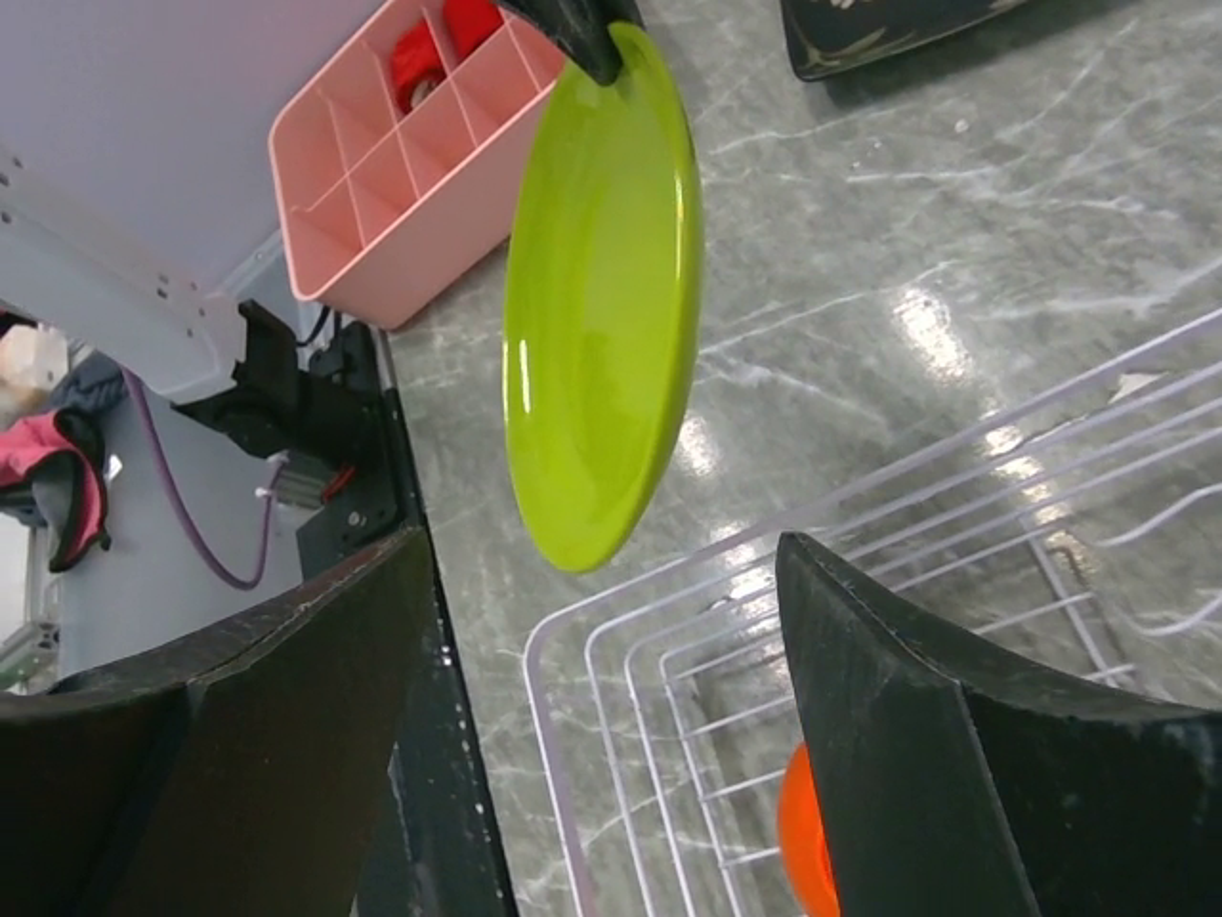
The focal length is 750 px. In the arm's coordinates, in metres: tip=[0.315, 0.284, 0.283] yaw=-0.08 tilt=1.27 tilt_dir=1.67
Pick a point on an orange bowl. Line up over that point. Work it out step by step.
Orange bowl: at (799, 822)
Where the gripper would land: (892, 654)
Offset right in the picture ≈ -0.032 m
Offset up in the picture ≈ -0.071 m
Picture right, in the arm's axes = (cos(yaw), sin(yaw)) = (cos(-0.08), sin(-0.08)) = (0.997, -0.080)
Picture up, in the arm's axes = (-sin(yaw), cos(yaw)) = (0.080, 0.997)
Move = offset right × picture right + offset up × picture up = -0.032 × (0.997, -0.080) + (-0.071) × (0.080, 0.997) = (-0.038, -0.068) m
Target = tip + move = (0.315, 0.284) + (-0.038, -0.068) = (0.277, 0.216) m
Distance to move = √((-0.038)² + (-0.068)²) = 0.078 m
Lined up already (within 0.02 m)? 0.078 ≥ 0.02, so no
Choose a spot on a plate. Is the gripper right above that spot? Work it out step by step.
Plate: at (608, 234)
Where the gripper would land: (892, 654)
Offset right in the picture ≈ -0.024 m
Offset up in the picture ≈ 0.107 m
Picture right, in the arm's axes = (cos(yaw), sin(yaw)) = (cos(-0.08), sin(-0.08)) = (0.997, -0.080)
Picture up, in the arm's axes = (-sin(yaw), cos(yaw)) = (0.080, 0.997)
Move = offset right × picture right + offset up × picture up = -0.024 × (0.997, -0.080) + 0.107 × (0.080, 0.997) = (-0.015, 0.109) m
Target = tip + move = (0.315, 0.284) + (-0.015, 0.109) = (0.300, 0.393) m
Distance to move = √((-0.015)² + 0.109²) = 0.110 m
Lined up (within 0.02 m)? 0.110 ≥ 0.02, so no
